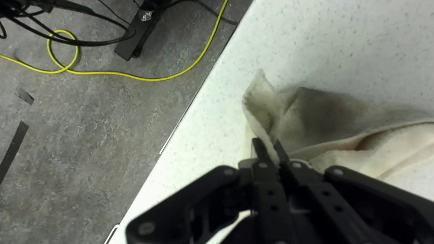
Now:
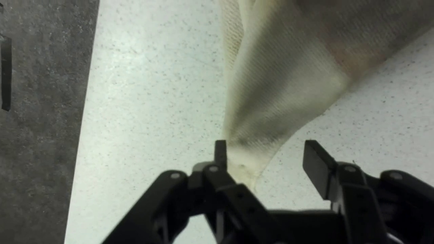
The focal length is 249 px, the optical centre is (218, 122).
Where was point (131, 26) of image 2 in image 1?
[178, 172]
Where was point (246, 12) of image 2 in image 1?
hidden
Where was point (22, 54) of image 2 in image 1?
[33, 140]
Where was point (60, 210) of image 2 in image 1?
out of view
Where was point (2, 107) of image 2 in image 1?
out of view
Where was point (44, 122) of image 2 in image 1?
[27, 208]
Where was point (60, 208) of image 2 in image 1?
out of view
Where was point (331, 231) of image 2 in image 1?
on the gripper
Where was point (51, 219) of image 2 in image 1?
out of view
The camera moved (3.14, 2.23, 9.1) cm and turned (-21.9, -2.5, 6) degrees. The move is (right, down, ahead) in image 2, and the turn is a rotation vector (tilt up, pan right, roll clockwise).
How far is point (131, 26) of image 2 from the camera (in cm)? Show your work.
In image 1: (178, 172)
Lens distortion: small
Without the rotation = (178, 172) rotated by (21.9, 2.5, -6) degrees = (190, 79)
Disparity in x = 190 − 131 = 59 px
Pixels from centre = 190 − 218 = -28 px
Depth = (focal length × move right − pixels from centre × move ahead) ÷ disparity = (249 × 3.14 − (-28) × 9.1) ÷ 59 = (781.86 − (-254.8)) ÷ 59 = 1036.66 ÷ 59 = 17.6 cm
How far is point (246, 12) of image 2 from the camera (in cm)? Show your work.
In image 1: hidden, so can't triangulate
Depth ≈ 15.9 cm
